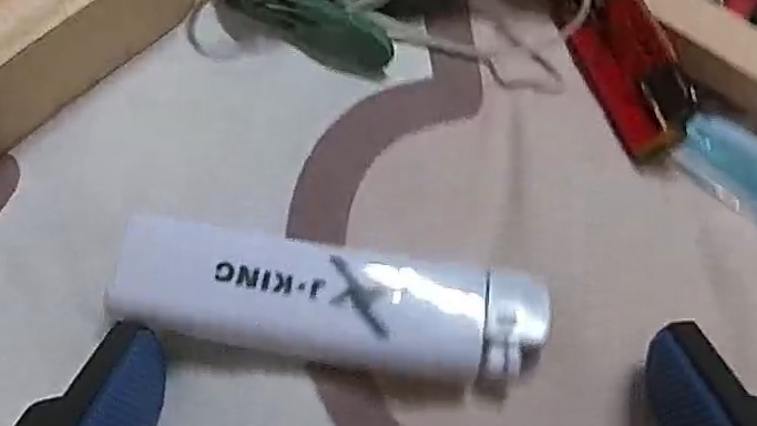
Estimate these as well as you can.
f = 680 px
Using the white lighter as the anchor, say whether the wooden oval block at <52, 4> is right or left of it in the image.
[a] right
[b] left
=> b
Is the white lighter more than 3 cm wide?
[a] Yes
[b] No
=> b
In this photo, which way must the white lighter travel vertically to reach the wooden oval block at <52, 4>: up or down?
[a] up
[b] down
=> a
